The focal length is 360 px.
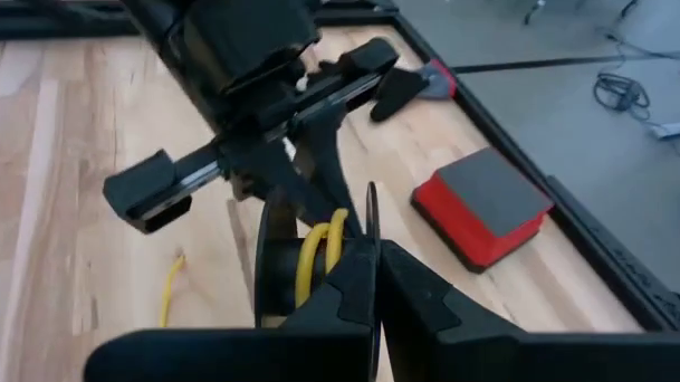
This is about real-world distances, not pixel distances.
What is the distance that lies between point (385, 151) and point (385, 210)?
0.304 ft

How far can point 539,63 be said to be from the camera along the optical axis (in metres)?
2.266

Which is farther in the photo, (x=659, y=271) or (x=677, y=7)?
(x=677, y=7)

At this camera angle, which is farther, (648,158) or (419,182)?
(648,158)

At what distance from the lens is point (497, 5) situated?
270.8 cm

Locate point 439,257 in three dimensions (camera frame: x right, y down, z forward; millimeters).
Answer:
(103, 69, 374)

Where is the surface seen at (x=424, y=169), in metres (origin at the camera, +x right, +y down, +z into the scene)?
(0.106, -0.027, 0.451)

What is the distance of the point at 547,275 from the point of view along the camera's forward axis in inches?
15.03

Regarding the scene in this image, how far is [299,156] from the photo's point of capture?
0.723ft

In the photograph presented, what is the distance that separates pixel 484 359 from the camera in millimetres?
44

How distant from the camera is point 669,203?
5.384ft

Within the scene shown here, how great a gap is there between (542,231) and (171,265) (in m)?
0.399

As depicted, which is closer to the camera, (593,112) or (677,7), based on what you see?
(593,112)

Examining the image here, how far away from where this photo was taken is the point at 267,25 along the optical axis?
0.508ft

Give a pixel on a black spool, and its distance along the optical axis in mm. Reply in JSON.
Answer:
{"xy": [276, 268], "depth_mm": 108}

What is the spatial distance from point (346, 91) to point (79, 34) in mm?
480

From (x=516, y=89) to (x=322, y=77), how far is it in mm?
2124

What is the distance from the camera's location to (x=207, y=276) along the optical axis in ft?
1.064
